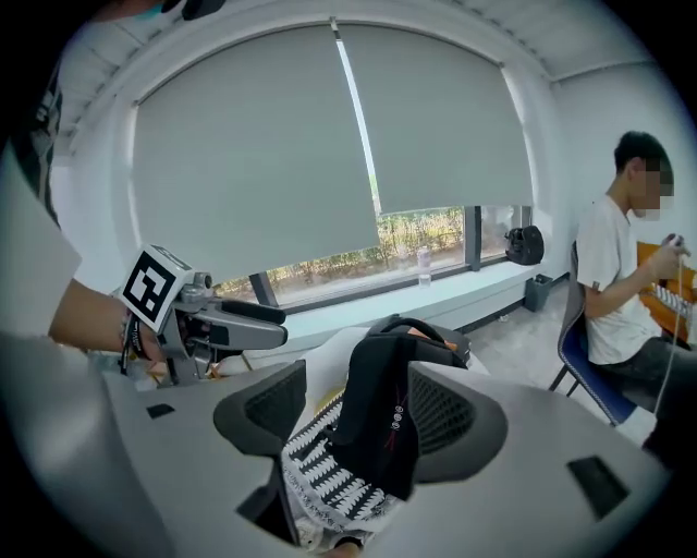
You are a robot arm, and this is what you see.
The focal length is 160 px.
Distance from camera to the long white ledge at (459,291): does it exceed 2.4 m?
No
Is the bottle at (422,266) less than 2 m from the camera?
Yes
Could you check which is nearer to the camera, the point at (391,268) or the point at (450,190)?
The point at (450,190), it seems.
